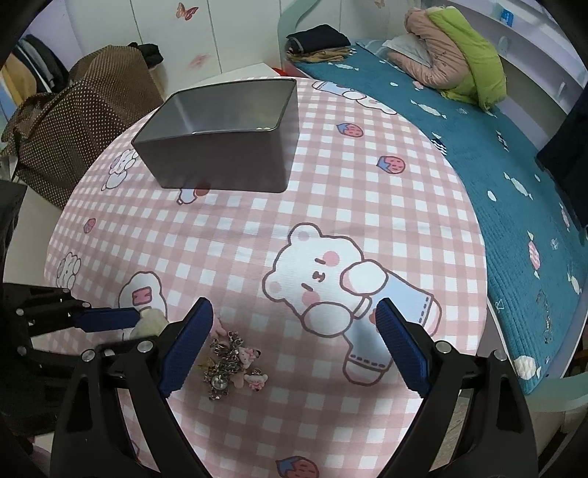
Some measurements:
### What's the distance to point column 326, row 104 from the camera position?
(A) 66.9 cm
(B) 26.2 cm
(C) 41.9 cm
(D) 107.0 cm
B

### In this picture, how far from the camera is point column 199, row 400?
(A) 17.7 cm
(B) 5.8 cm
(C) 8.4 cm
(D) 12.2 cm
D

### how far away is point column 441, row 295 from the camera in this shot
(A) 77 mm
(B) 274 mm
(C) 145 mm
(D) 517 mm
C

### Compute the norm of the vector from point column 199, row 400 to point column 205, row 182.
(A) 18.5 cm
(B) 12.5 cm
A

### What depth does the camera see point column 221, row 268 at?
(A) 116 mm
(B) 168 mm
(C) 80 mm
B

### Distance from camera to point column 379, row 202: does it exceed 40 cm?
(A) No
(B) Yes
A

